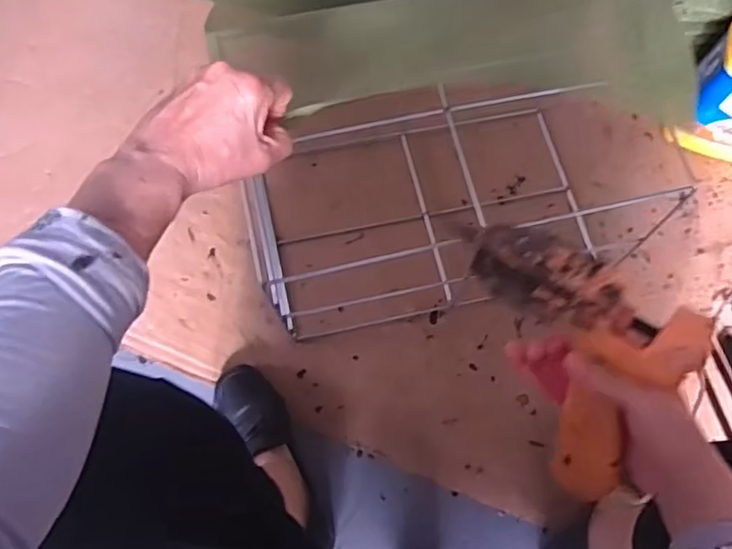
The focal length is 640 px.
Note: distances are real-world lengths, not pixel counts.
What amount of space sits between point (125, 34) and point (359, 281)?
527mm

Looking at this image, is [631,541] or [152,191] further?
[631,541]

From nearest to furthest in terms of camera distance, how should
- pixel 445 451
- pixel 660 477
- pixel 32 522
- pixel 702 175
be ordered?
1. pixel 32 522
2. pixel 660 477
3. pixel 445 451
4. pixel 702 175

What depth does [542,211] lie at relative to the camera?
2.840 feet

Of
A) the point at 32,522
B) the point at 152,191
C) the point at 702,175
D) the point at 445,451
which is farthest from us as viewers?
the point at 702,175

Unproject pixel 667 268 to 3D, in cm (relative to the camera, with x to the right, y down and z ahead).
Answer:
(41.0, -0.9, 84.4)

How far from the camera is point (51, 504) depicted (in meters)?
0.288

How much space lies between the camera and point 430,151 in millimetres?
878

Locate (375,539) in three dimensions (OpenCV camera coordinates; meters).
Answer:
(0.012, 0.305, 0.748)

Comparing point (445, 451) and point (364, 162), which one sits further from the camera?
point (364, 162)

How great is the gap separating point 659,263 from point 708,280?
7.1cm

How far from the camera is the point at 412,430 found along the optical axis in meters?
0.786

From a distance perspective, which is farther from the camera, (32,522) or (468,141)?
(468,141)

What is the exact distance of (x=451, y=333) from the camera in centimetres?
81.3

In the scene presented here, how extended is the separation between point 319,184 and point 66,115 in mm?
390

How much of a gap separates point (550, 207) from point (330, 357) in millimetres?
363

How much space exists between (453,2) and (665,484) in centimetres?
61.5

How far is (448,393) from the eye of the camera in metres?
0.797

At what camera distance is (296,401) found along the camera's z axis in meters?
0.794

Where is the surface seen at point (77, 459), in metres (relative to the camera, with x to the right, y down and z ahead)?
(-0.131, 0.084, 0.302)

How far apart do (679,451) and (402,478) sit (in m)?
0.423

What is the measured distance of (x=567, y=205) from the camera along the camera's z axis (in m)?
0.865

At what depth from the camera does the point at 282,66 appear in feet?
2.352
